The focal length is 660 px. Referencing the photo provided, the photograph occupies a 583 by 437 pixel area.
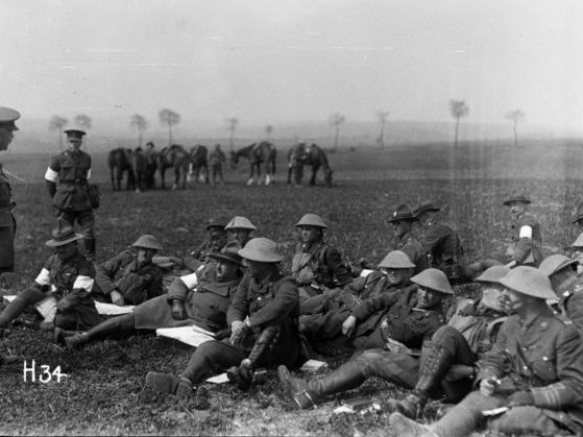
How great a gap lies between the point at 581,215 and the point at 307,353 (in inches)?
152

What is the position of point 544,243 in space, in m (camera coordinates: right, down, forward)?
(3.92, 0.39, 10.16)

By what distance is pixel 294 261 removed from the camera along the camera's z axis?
27.4ft

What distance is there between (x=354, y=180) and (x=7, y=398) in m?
21.8

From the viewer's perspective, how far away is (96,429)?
5034 mm

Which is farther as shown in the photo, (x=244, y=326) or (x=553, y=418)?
(x=244, y=326)

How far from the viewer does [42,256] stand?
12.5m

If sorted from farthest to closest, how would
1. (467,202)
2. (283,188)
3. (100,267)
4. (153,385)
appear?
(283,188) > (467,202) > (100,267) > (153,385)

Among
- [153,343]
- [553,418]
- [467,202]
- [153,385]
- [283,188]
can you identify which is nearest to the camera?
[553,418]

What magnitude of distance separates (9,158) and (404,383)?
24442 millimetres

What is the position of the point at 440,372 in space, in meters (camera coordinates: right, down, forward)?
(1.09, 1.13, 4.80)

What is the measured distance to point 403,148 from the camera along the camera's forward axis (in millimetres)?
35805

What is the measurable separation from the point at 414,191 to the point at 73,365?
15389 mm

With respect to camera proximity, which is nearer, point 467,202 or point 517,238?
point 517,238

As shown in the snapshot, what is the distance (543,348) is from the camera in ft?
14.8

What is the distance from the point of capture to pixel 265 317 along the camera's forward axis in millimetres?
5749

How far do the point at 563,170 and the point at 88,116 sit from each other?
8868 millimetres

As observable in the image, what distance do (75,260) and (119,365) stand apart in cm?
146

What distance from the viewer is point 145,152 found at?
83.8ft

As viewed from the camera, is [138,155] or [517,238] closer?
[517,238]

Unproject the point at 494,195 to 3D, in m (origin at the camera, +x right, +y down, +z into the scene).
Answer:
(4.36, -0.49, 14.09)

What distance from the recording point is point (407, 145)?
3384cm

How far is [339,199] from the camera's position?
19.7m
